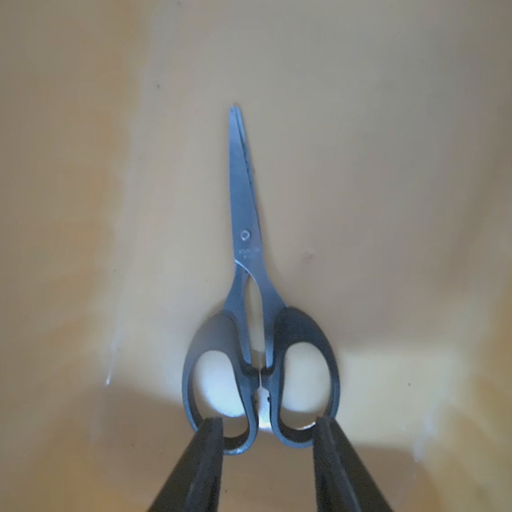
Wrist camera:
**Question:** Give the fingertip-relative position of the scissors located at [288, 325], gripper frame.
**Answer:** 0.7 centimeters to the right, then 1.3 centimeters up, then 3.3 centimeters forward

